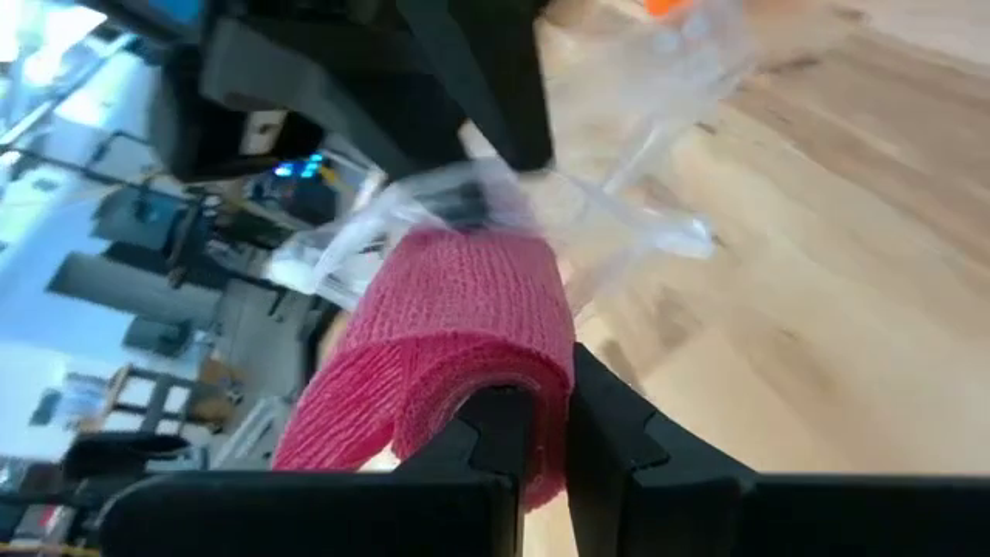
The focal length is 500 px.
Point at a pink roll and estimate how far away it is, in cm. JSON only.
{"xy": [461, 325], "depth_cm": 8.9}
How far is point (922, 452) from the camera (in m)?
0.151
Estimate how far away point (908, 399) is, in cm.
15.8
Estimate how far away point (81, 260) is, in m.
3.694
